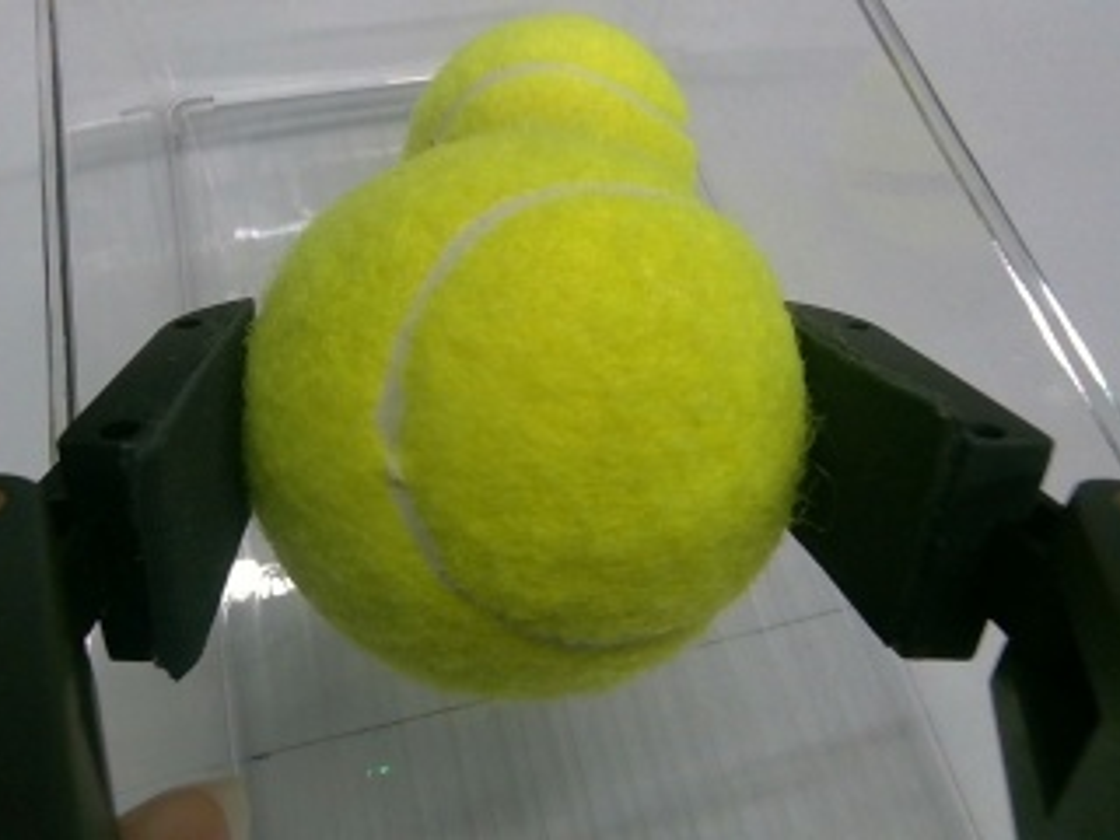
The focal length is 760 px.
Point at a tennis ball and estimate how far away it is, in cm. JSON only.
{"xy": [526, 411], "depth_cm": 7.8}
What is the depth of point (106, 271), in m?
0.206
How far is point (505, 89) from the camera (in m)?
0.140
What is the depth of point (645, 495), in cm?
8.0
